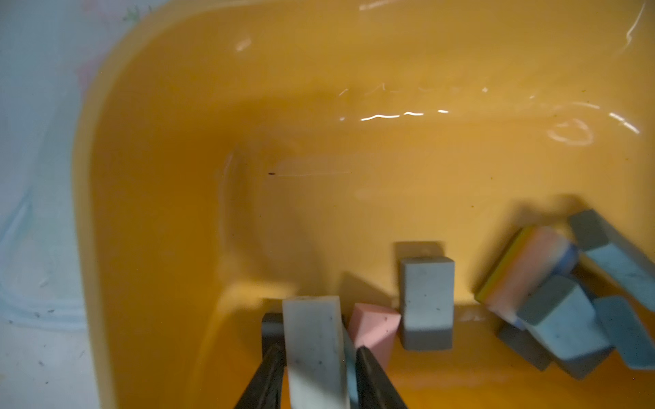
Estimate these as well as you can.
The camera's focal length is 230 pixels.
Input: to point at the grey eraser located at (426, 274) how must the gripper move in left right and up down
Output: right: 5.1 cm and up: 1.3 cm
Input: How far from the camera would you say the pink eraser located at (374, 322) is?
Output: 11.3 cm
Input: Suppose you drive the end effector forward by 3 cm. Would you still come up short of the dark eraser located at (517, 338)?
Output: no
